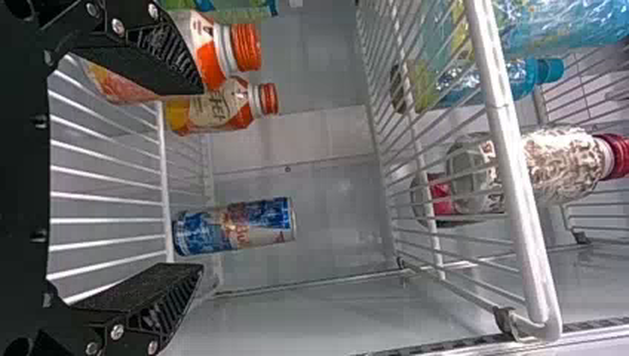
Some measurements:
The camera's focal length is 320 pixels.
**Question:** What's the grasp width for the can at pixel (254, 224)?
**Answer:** roughly 4.9 centimetres

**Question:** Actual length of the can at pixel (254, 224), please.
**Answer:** roughly 13.0 centimetres

